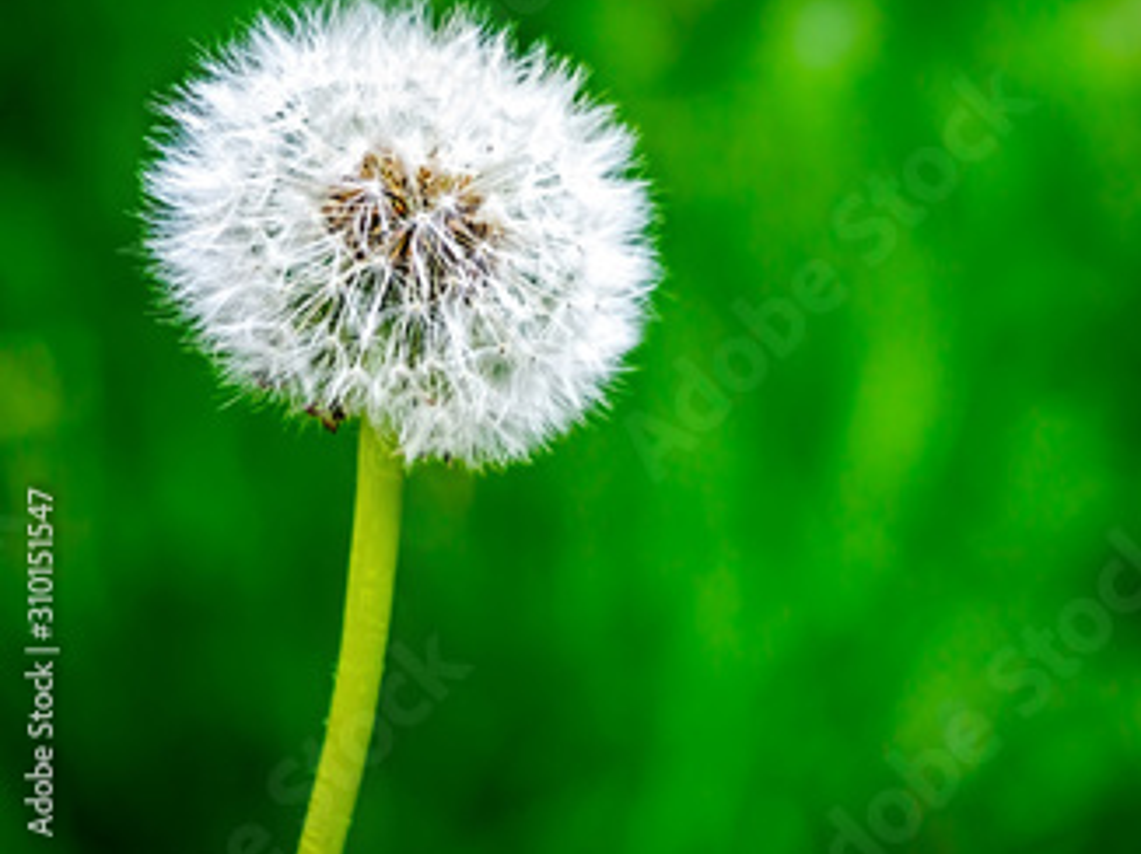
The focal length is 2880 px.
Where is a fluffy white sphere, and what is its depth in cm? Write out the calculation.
Location: (404, 225)
Endpoints: (166, 110), (635, 341)
Size in the image = sqrt((635 - 166)^2 + (341 - 110)^2) = 523 px
Physical size: about 4.6 cm
Distance = focal length * physical size / size in the image = 2880 * 4.6 / 523 = 25.3 cm
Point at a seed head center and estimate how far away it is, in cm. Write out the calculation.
Location: (411, 225)
Endpoints: (334, 187), (488, 264)
Size in the image = sqrt((488 - 334)^2 + (264 - 187)^2) = 172 px
Physical size: about 1.5 cm
Distance = focal length * physical size / size in the image = 2880 * 1.5 / 172 = 25.1 cm
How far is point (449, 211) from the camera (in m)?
0.250
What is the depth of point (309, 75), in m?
0.259
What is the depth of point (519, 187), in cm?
25.4
